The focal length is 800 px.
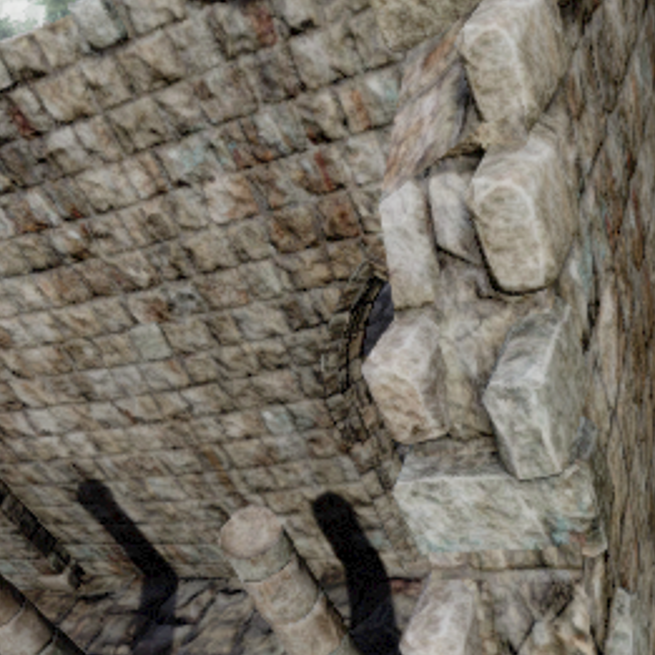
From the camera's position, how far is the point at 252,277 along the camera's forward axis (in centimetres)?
867

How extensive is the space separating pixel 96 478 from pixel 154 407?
6.02 feet

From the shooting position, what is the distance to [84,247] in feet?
30.4

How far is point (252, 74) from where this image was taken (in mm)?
7515

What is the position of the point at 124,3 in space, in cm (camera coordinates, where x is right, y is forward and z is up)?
(-157, 769, 256)

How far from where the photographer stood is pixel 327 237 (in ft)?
26.4

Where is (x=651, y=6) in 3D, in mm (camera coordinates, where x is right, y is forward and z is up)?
(2103, 5331, 2032)

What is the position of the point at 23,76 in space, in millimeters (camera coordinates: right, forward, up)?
(-2618, 8453, 2136)

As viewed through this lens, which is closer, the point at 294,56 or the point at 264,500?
the point at 294,56

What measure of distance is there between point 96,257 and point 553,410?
754cm

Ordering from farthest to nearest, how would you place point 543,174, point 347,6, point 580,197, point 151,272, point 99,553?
point 99,553 > point 151,272 > point 347,6 > point 580,197 > point 543,174

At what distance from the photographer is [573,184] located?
2921mm

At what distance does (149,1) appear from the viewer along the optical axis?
7585 mm

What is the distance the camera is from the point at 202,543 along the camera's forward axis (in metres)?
11.4

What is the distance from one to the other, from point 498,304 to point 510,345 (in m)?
0.23

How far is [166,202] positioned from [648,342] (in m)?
5.53

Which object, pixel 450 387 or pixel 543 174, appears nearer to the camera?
pixel 543 174

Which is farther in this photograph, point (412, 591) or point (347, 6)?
point (412, 591)

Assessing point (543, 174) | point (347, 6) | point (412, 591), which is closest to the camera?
point (543, 174)

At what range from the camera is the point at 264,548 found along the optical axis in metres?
6.25

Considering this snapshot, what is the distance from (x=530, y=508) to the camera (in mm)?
2661

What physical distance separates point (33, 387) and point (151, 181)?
11.9 feet

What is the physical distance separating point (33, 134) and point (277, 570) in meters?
4.95
